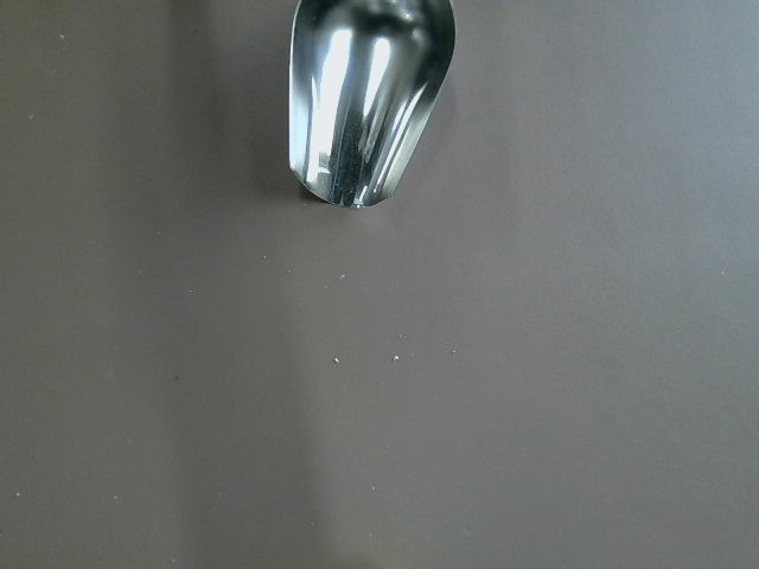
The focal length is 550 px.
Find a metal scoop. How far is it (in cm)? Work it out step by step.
Location: (370, 59)
Edges: (289, 103), (433, 103)
Size in pixels = 433 − 289 = 144 px
True size ≈ 8.9 cm
Depth = focal length × true size / size in pixels = 550 × 8.9 / 144 = 34.0 cm
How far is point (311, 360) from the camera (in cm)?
36.1
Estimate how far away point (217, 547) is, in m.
0.36
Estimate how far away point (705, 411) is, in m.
0.36
